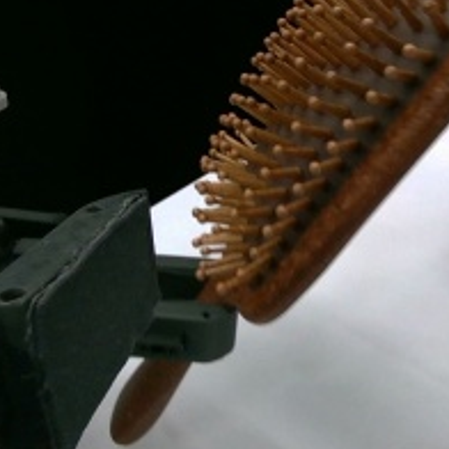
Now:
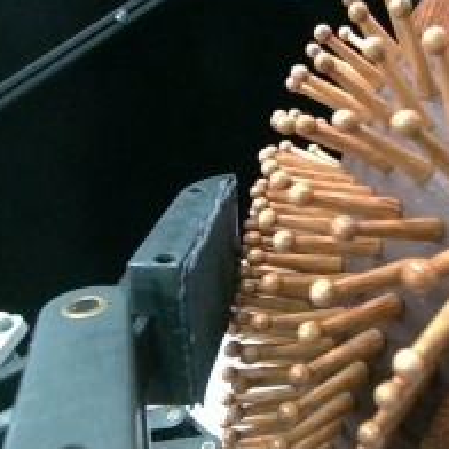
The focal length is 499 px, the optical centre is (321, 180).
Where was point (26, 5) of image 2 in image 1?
out of view
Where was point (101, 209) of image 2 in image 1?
out of view
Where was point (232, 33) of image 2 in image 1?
out of view
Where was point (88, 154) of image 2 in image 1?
out of view
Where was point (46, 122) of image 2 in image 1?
out of view
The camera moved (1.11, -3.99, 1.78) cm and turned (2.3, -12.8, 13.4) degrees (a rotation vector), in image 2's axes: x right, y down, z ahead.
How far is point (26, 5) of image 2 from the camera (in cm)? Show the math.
Match in image 1: out of view, so can't triangulate
Depth by eye ≈ 108.0 cm
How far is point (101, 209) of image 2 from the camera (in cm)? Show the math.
Match in image 1: out of view, so can't triangulate
Depth by eye ≈ 118.1 cm
